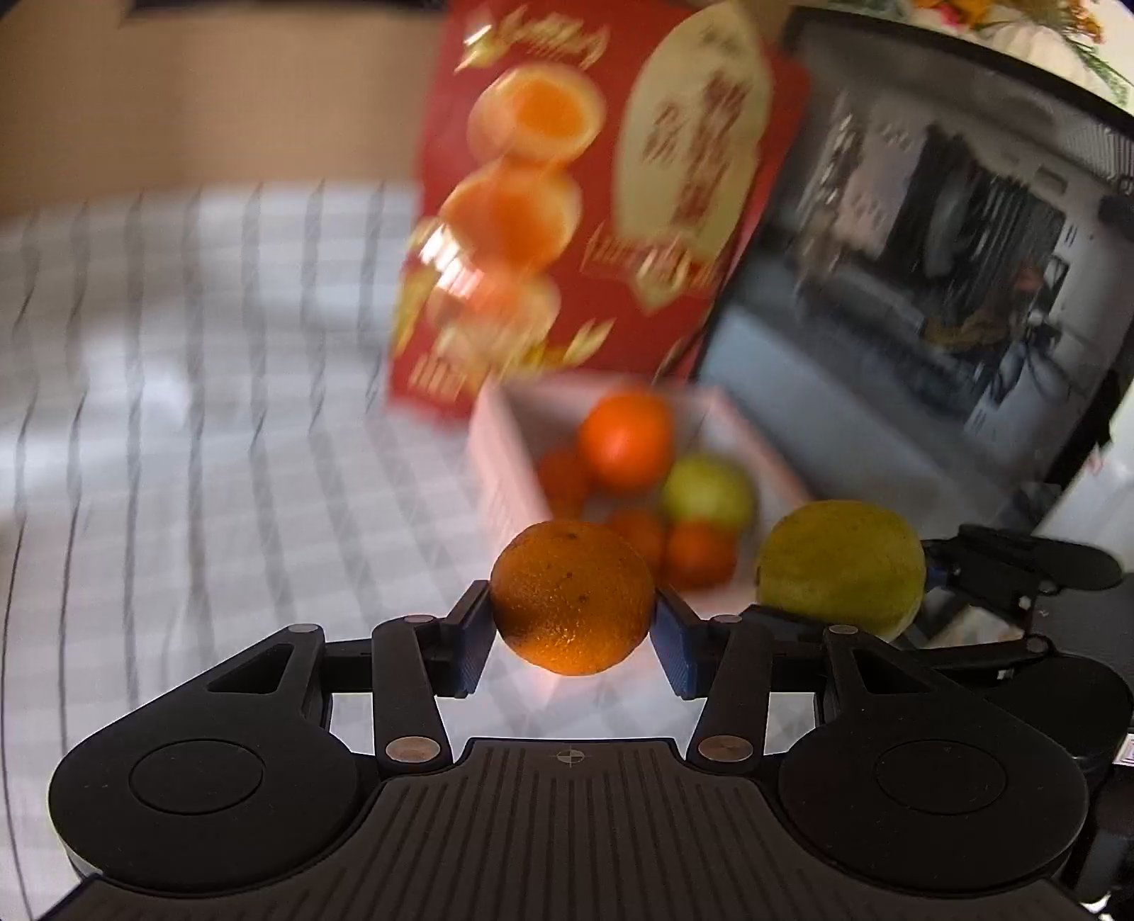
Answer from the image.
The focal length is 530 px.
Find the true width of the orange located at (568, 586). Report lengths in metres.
Approximately 0.042 m.
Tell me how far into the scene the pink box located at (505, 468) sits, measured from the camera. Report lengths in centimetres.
Approximately 30.3 cm.
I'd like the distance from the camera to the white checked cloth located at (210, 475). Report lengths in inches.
Approximately 11.5 in.
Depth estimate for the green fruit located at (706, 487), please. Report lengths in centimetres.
Approximately 34.0 cm.
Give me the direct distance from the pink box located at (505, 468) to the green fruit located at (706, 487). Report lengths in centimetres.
Approximately 13.2 cm.
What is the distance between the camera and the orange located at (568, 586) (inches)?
Approximately 5.0 in.
